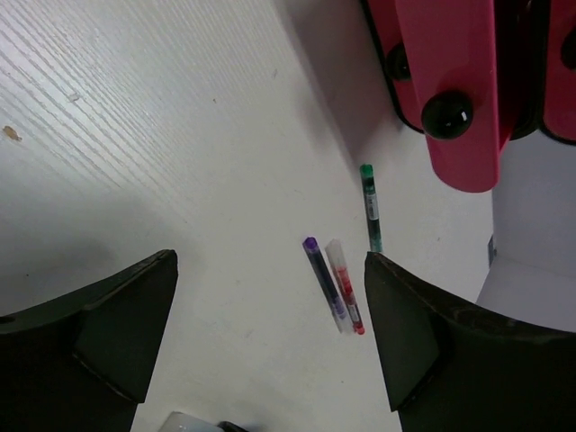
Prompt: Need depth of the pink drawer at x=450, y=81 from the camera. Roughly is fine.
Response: 9 in

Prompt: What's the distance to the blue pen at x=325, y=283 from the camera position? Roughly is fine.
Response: 13 in

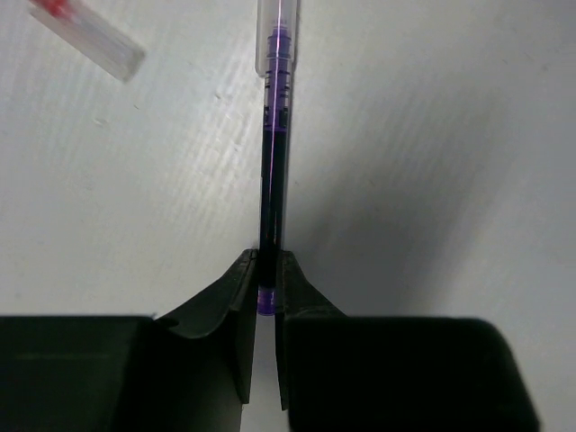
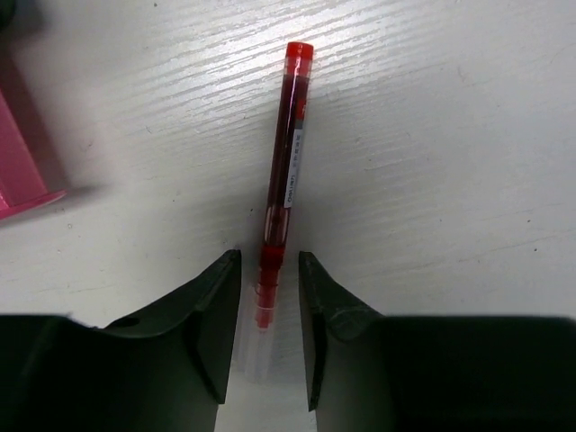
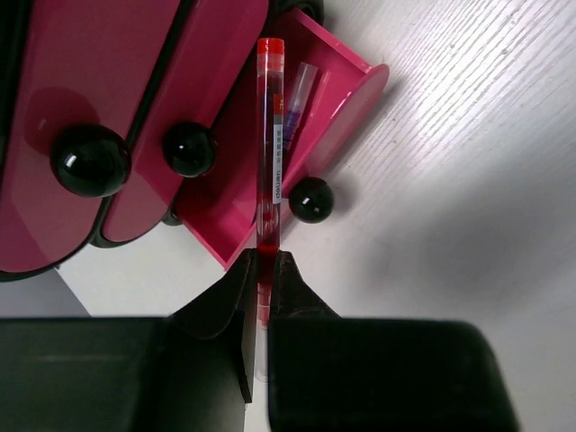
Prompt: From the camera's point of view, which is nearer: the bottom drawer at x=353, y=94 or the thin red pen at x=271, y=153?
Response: the thin red pen

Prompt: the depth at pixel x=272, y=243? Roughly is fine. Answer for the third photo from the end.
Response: 6 in

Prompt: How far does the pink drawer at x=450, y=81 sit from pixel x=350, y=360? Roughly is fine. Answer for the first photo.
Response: 13 in

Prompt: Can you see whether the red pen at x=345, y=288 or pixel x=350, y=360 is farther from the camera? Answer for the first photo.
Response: pixel x=350, y=360

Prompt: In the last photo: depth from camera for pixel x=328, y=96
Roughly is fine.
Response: 9 in

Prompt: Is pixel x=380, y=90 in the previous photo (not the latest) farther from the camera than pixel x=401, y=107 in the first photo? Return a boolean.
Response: false

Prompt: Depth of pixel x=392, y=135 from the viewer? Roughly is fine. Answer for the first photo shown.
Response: 14 in

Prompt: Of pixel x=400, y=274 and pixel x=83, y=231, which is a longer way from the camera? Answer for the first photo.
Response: pixel x=83, y=231

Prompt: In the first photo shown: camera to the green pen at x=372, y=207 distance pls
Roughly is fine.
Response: 14 in

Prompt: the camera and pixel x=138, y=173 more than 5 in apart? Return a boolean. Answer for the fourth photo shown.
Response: true

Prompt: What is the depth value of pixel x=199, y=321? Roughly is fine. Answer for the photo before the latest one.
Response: 3 in

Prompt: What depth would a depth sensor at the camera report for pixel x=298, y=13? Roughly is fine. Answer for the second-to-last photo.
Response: 5 in

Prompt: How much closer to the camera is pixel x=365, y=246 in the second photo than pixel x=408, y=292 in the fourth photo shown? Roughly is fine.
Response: 4 in

